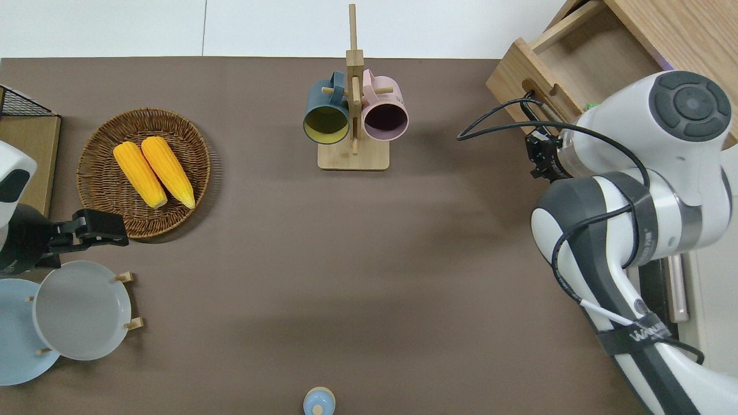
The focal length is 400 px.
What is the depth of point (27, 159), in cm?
35.1
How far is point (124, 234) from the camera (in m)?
0.474
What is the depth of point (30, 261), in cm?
39.5
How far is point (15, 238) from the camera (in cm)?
36.8
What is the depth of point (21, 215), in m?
0.382
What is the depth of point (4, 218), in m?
0.346
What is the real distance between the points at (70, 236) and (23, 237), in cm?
5.4
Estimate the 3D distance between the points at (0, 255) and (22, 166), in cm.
8.6
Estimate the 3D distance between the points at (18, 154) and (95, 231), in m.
0.113
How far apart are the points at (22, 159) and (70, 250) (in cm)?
13.8
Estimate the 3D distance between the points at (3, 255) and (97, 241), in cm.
10.5
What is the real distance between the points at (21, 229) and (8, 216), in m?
0.031
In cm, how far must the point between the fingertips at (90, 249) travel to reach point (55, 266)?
4.4
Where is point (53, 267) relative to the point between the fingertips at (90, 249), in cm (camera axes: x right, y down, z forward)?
-3.7, 2.1, -1.4
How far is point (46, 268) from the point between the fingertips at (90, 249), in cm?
5.0
